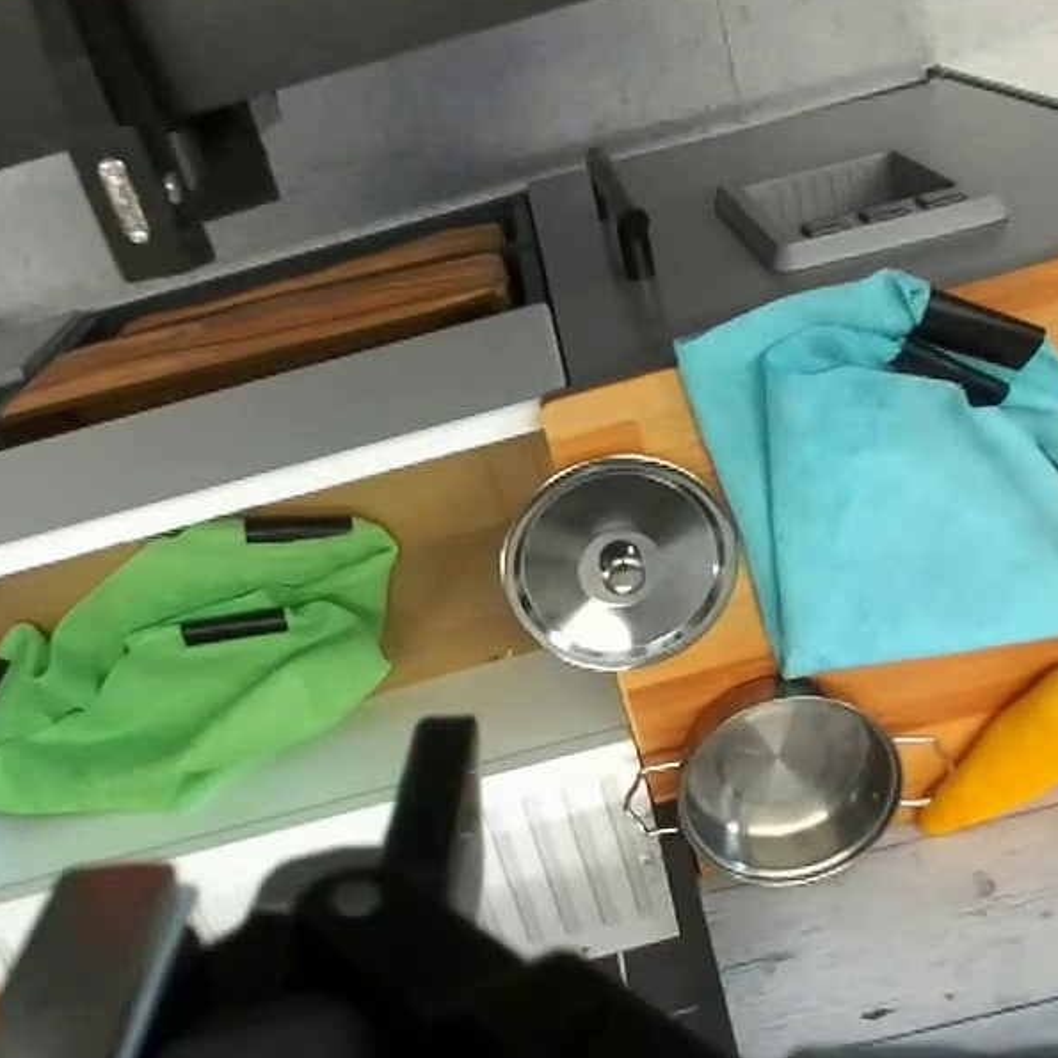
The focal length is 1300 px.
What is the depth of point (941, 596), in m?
0.538
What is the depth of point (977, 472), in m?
0.512
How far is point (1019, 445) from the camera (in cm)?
50.6
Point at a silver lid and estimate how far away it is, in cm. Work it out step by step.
Pixel: (621, 539)
Endpoints: (540, 643), (699, 483)
Size in the image = √((699 - 540)² + (643 - 483)²) = 226 px
True size ≈ 9.7 cm
Depth = focal length × true size / size in the image = 1300 × 9.7 / 226 = 55.8 cm
